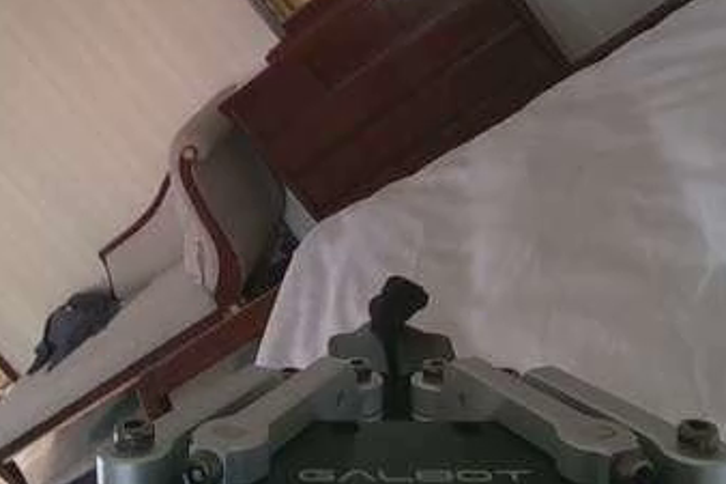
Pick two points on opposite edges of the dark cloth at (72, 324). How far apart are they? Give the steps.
Real span ≈ 44.8 cm
Opposite edges: (35, 354), (109, 295)
Span in pixels = √((109 - 35)² + (354 - 295)²) = 95 px
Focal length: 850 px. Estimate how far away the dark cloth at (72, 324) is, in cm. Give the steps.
Depth = focal length × real span / span in pixels = 850 × 44.8 / 95 = 400.8 cm
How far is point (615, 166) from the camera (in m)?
1.085
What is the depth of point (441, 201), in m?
1.406
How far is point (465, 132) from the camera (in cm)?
314.7
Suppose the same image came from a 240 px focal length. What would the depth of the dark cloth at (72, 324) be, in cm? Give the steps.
Depth = focal length × real span / span in pixels = 240 × 44.8 / 95 = 113.2 cm
